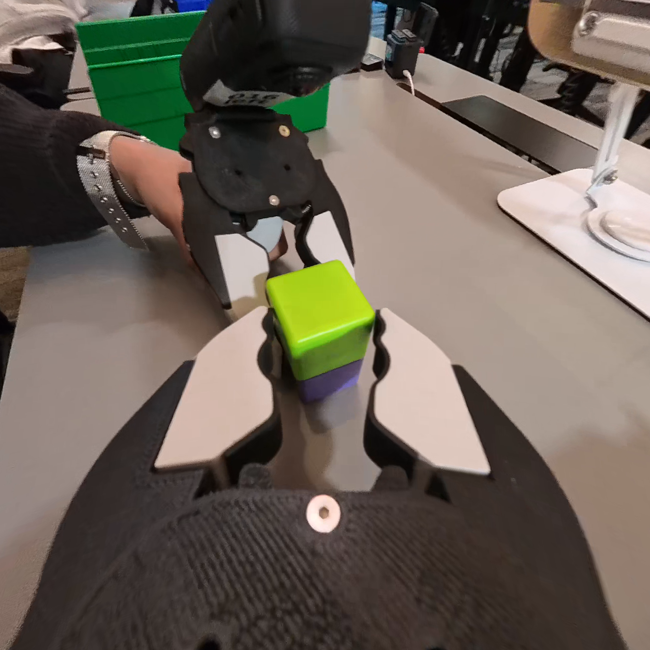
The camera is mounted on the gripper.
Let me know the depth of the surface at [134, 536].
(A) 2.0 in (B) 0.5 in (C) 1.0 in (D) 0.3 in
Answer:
A
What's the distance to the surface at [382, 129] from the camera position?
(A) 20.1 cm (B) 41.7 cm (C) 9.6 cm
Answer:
B
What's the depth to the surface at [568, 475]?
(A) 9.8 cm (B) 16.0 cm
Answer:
B
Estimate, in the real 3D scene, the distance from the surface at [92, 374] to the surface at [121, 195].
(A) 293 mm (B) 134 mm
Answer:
B
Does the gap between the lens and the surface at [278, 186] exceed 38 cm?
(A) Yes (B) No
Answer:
B
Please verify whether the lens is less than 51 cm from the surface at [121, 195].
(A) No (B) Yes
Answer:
B
